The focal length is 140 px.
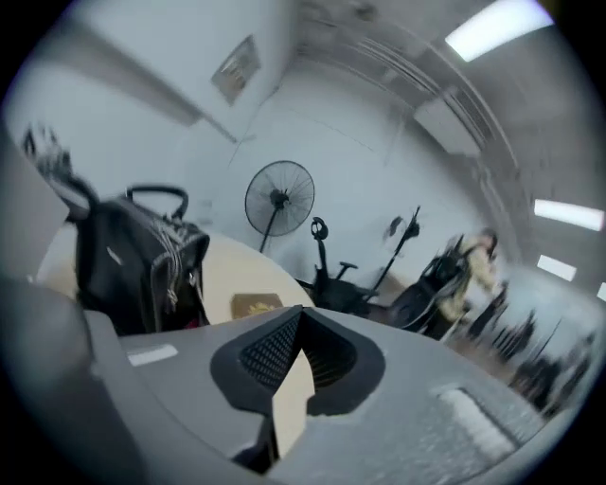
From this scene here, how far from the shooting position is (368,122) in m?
1.467

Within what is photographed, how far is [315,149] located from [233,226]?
1.431 meters

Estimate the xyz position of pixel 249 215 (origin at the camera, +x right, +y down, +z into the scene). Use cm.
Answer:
(-56.8, -22.2, 142.6)

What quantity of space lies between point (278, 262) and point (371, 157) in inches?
73.51

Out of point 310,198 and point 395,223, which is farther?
point 395,223

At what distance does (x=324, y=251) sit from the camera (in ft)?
3.464

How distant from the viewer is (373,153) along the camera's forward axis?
5.174 ft

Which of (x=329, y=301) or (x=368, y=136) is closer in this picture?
(x=329, y=301)

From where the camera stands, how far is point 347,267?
5.362ft

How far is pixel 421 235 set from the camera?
5.996 ft

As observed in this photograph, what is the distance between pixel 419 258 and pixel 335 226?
5.019 feet

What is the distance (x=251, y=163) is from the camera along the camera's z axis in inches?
62.58

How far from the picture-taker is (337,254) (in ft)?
6.249

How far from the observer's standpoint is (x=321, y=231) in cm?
118.0

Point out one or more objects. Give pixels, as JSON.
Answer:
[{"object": "bag", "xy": [132, 265]}]

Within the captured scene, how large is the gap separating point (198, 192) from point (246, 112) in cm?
102.5

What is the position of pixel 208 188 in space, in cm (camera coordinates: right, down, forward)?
(-106.6, -53.5, 138.4)
